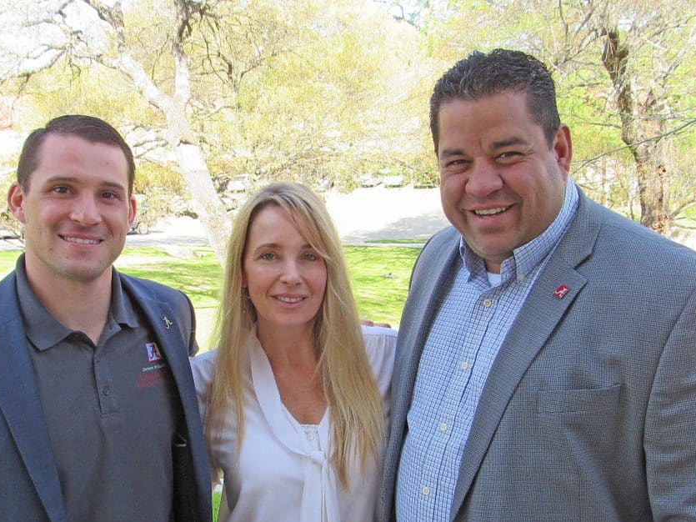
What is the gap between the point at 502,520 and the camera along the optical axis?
72.6 inches

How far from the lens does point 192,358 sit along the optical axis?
2705 mm

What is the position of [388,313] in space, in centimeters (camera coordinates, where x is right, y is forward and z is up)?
(85, 1420, -112)

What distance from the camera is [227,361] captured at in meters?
2.58

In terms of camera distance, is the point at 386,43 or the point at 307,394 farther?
the point at 386,43

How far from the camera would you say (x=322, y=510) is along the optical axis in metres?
2.28

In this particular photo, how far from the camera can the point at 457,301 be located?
92.0 inches

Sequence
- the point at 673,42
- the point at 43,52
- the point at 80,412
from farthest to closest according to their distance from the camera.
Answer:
the point at 43,52 → the point at 673,42 → the point at 80,412

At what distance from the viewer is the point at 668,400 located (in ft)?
5.44

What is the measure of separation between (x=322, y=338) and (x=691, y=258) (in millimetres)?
1403

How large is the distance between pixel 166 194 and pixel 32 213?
36.7ft

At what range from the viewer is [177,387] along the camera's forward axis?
227 cm

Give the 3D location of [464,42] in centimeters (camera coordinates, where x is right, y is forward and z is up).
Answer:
(187, 1066, 351)

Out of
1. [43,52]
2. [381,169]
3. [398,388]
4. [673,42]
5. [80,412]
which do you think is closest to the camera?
[80,412]

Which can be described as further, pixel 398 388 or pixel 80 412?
pixel 398 388

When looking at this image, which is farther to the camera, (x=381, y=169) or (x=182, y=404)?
(x=381, y=169)

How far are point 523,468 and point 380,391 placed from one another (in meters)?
0.91

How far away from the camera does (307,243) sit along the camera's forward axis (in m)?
2.57

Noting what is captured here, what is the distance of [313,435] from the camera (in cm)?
242

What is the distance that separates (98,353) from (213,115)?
35.7 ft

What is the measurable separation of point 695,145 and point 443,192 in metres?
9.86

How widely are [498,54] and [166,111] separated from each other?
34.0 feet

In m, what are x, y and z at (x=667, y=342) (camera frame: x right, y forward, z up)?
(0.79, 1.67, -0.20)
